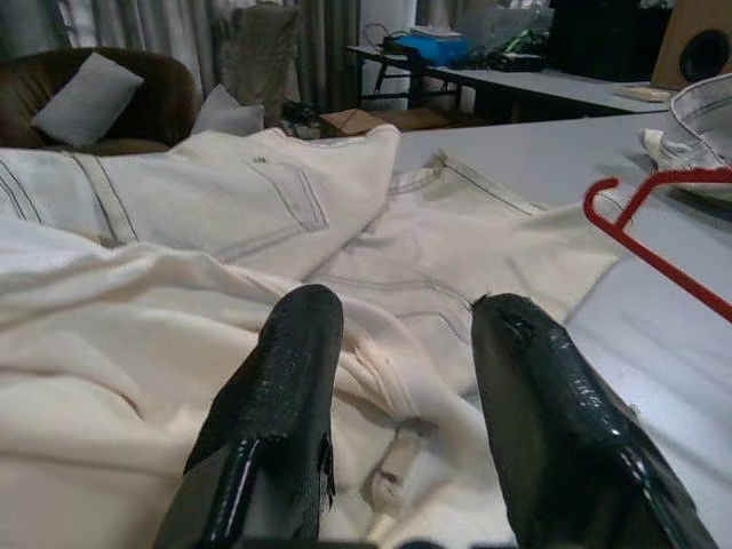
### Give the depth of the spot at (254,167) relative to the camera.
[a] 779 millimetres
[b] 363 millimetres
[b]

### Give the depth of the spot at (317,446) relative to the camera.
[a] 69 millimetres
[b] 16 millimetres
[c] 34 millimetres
[a]

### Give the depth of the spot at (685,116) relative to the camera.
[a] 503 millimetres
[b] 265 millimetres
[a]

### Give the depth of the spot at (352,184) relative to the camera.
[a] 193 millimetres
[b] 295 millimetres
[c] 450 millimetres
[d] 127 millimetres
[c]

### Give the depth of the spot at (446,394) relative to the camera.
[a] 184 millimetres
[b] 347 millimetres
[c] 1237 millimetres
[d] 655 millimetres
[a]

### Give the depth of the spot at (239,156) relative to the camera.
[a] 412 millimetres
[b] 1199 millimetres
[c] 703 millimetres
[a]

